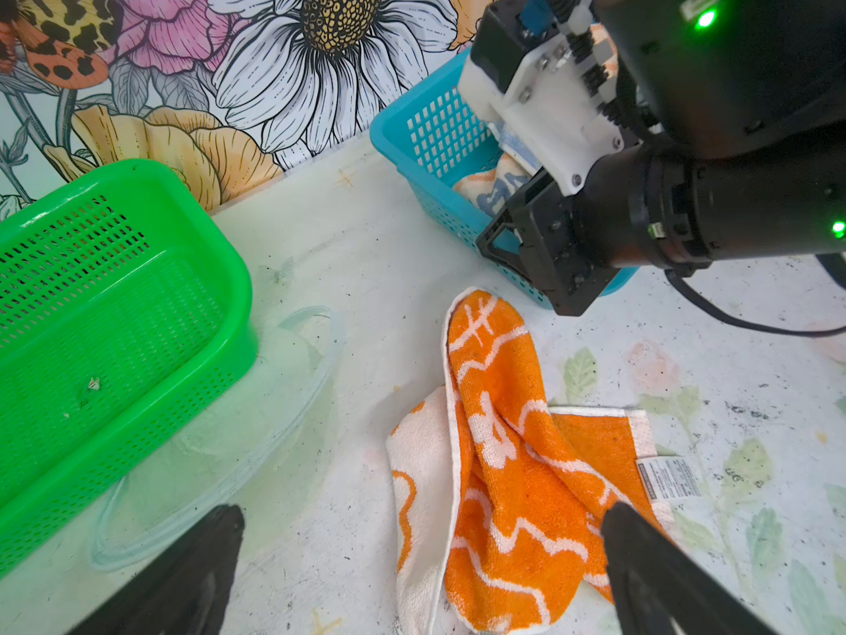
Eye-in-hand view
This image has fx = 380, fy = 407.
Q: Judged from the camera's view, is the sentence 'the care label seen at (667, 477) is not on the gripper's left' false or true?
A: true
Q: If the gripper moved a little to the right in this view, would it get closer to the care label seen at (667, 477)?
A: yes
